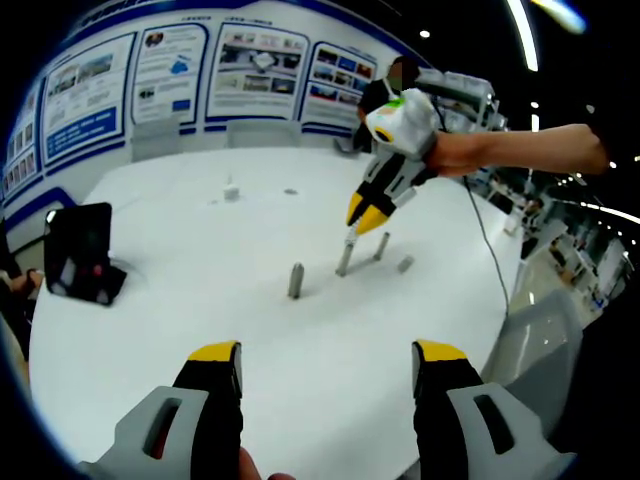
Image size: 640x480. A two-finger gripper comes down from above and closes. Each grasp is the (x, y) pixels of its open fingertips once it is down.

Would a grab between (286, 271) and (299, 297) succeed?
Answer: Yes

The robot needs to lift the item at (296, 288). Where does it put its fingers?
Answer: [[278, 285], [312, 280]]

